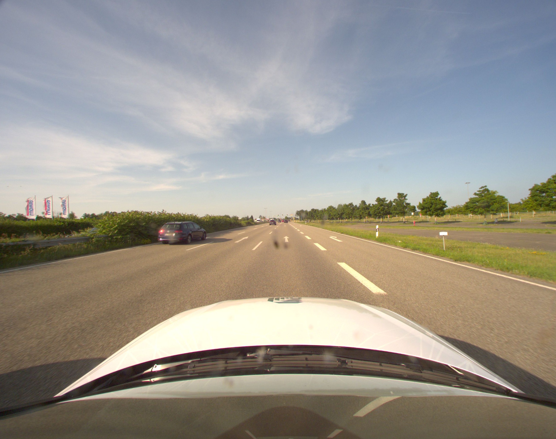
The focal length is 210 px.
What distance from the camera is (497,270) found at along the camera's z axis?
5895mm

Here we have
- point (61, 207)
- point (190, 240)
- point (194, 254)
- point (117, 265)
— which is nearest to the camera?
point (117, 265)

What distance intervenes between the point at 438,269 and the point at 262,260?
18.6 ft

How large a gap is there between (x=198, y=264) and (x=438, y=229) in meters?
39.3

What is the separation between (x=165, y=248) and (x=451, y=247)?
14575 millimetres

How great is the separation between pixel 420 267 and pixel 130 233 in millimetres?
16035

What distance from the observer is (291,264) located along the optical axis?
7.09m

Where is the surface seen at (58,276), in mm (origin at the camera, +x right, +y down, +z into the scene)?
(-6337, 1627, 5889)

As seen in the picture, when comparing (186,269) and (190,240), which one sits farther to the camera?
(190,240)

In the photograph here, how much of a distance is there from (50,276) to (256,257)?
6181 millimetres

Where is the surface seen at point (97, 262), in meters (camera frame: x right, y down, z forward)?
(-6.94, 1.66, 7.81)

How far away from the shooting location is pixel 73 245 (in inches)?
409

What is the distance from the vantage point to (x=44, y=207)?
35.7m

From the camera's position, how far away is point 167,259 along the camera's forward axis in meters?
8.45

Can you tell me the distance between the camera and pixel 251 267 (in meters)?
6.68

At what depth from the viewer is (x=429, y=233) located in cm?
3020

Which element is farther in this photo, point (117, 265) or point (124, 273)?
point (117, 265)

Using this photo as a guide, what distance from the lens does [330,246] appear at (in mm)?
11732

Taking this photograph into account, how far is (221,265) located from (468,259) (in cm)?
844

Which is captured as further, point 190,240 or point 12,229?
point 12,229

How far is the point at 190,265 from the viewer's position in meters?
7.05

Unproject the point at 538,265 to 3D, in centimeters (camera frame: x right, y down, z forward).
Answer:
(791, 144, 640)

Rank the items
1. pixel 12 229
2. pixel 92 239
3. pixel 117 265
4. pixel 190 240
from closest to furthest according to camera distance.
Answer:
pixel 117 265 → pixel 92 239 → pixel 190 240 → pixel 12 229
